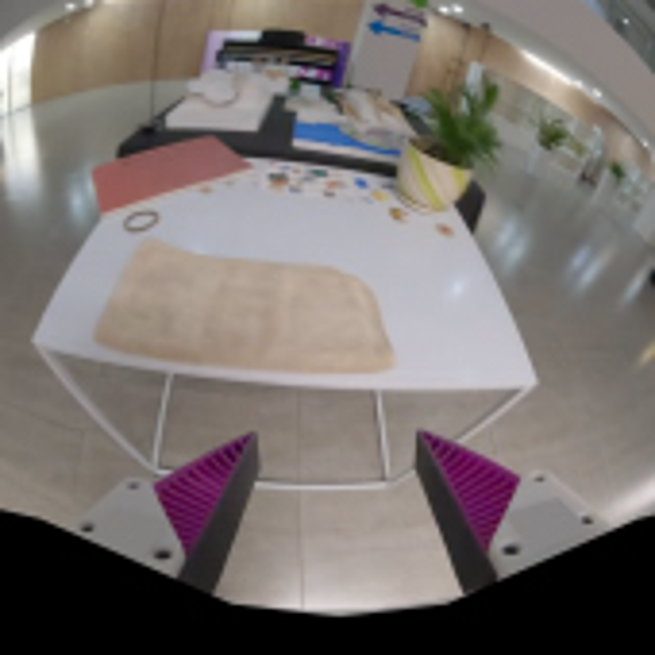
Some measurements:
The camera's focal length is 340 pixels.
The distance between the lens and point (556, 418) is 1.44 meters.
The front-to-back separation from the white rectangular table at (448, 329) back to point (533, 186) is 3.27 meters.
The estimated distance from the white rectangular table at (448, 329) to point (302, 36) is 3.93 meters.
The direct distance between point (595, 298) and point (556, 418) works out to 1.64 meters.
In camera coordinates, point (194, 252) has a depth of 0.52 meters.
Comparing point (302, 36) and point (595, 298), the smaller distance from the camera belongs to point (595, 298).
